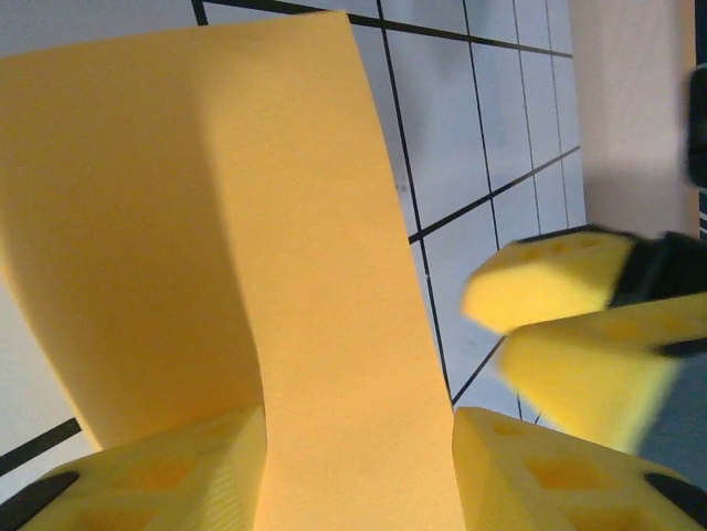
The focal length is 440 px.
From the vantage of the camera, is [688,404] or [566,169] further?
[566,169]

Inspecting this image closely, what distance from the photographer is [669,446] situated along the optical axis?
104 millimetres

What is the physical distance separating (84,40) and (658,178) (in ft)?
2.00

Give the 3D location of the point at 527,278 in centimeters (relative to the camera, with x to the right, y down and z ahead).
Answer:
(6.2, 0.4, 15.5)

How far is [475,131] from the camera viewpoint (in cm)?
27.9

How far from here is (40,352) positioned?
0.10 meters

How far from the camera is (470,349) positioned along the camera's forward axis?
268 mm

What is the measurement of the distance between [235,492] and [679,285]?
162 millimetres

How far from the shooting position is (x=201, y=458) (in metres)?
0.07

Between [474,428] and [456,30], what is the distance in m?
0.25

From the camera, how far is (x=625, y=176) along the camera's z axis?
54.4cm

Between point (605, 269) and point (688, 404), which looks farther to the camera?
point (605, 269)

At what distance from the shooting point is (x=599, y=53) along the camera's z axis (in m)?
0.52

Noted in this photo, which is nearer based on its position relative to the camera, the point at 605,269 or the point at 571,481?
the point at 571,481

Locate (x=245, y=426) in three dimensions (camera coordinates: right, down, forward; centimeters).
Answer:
(-1.9, 2.9, 7.9)

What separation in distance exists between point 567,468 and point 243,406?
0.204 ft

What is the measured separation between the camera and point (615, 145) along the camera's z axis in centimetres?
54.0

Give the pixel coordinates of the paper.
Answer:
[221,199]
